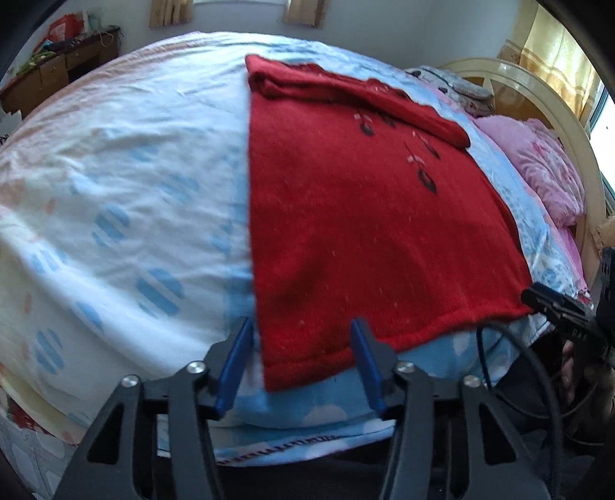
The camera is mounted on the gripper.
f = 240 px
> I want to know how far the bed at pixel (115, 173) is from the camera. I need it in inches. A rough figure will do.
Roughly 5 inches
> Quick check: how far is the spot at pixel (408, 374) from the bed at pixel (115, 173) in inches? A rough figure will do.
Roughly 8 inches
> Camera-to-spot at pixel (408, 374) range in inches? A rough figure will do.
Roughly 3 inches
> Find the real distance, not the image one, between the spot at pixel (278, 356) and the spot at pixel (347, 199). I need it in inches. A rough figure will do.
Roughly 4 inches
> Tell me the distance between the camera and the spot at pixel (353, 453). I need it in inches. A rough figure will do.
Roughly 4 inches
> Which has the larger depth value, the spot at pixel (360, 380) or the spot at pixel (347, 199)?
The spot at pixel (347, 199)
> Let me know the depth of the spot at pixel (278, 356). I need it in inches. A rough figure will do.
Roughly 4 inches
